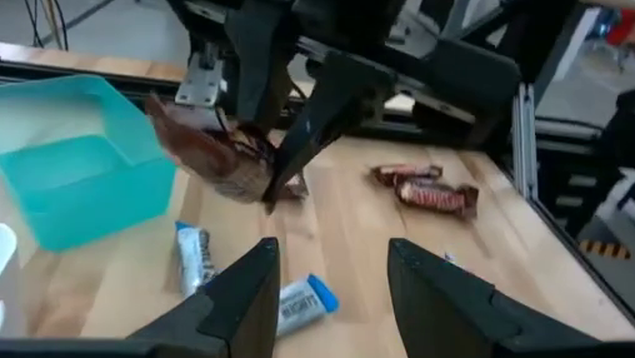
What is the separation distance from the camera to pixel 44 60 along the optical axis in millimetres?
565

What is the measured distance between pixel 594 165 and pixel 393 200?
0.387 m

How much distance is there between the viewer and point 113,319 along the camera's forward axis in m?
0.271

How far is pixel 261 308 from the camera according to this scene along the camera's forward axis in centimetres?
7.6

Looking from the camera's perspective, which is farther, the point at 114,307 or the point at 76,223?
the point at 76,223

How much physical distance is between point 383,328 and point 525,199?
0.312 m

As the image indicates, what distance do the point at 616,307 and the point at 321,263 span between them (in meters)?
0.280

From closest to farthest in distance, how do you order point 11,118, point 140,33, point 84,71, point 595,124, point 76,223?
point 76,223 → point 11,118 → point 84,71 → point 595,124 → point 140,33

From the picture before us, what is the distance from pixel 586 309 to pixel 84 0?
4.317 metres

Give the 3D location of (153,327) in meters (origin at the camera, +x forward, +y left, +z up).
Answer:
(0.061, 0.025, -0.023)

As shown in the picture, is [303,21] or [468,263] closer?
[303,21]

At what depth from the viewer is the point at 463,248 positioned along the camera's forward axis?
1.355 ft

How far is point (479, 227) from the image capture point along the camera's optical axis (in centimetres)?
45.1

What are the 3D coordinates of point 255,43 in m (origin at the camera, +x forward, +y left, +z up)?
(0.192, 0.030, 0.064)

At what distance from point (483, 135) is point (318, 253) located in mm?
203

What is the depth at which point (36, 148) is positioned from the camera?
0.411 metres

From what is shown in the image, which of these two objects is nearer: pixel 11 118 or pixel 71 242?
pixel 71 242

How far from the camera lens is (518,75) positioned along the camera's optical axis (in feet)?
0.562

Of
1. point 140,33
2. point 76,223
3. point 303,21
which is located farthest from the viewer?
point 140,33

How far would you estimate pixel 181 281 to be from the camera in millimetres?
308

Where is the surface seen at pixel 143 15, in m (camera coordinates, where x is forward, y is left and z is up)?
(3.539, 1.557, 1.455)

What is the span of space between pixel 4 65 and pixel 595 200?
894 millimetres

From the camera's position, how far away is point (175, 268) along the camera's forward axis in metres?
0.318
